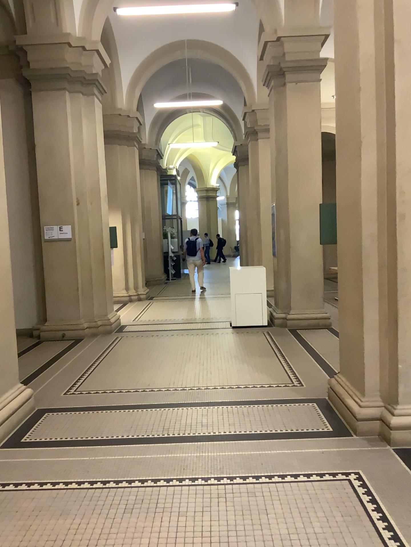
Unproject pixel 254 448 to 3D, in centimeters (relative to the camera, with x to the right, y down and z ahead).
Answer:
(36, 129, 325)

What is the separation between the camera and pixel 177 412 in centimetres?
399

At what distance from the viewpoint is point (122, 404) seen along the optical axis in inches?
166

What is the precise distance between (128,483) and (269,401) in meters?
1.69

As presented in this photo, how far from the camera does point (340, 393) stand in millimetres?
3801

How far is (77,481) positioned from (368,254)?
2.57 m

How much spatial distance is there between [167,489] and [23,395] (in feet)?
6.22

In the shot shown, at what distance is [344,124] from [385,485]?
256 cm

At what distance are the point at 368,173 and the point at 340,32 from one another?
43.8 inches

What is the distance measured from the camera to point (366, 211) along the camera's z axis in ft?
11.2

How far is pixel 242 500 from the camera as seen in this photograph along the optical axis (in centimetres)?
262

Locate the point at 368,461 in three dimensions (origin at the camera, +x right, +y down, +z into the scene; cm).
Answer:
(108, 128, 300)

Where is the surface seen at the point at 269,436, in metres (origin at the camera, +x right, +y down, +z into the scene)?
(0.49, 1.28, 3.45)

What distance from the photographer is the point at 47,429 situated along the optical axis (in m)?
3.69

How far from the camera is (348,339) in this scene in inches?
151

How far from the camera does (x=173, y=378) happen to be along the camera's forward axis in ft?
16.1

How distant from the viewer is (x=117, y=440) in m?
3.47
